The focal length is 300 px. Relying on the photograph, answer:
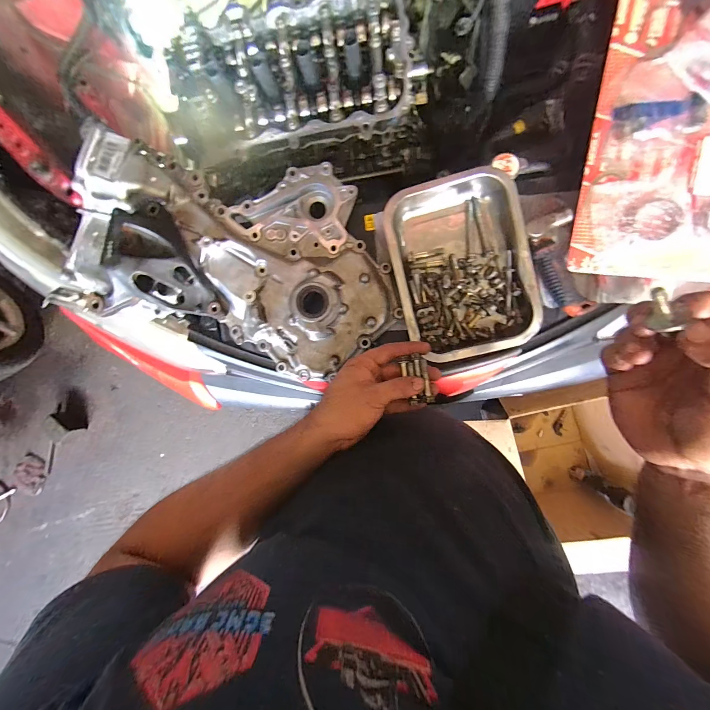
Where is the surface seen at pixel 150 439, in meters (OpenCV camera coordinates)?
(-1.102, 0.454, 1.626)

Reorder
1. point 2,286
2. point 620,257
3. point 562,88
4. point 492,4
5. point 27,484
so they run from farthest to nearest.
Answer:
point 27,484
point 2,286
point 562,88
point 492,4
point 620,257

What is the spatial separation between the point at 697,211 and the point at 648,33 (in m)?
0.242

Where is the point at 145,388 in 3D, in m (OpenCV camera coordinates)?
(-1.103, 0.177, 1.589)

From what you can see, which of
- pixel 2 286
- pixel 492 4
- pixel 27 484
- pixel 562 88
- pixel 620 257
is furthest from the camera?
pixel 27 484

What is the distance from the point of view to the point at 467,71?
26.26 inches

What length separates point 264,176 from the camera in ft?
2.233

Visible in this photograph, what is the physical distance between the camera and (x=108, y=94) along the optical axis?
0.651 meters

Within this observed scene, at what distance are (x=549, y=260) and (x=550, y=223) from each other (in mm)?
53

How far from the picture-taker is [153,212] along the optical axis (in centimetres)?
44.4

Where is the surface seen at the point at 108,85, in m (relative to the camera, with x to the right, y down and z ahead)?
(-0.527, -0.577, 0.644)

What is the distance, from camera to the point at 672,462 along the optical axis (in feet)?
0.701

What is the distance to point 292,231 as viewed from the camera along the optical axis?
18.82 inches

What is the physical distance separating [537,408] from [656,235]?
0.692 metres

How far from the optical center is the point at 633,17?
0.393 meters

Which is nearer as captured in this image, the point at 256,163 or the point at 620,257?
the point at 620,257

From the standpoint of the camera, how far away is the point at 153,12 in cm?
63.6

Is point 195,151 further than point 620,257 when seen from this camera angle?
Yes

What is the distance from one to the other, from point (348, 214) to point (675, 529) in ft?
1.644

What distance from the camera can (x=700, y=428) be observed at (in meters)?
0.191

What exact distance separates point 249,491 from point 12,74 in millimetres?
911

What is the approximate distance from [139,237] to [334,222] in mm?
281

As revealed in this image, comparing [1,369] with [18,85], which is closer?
[18,85]
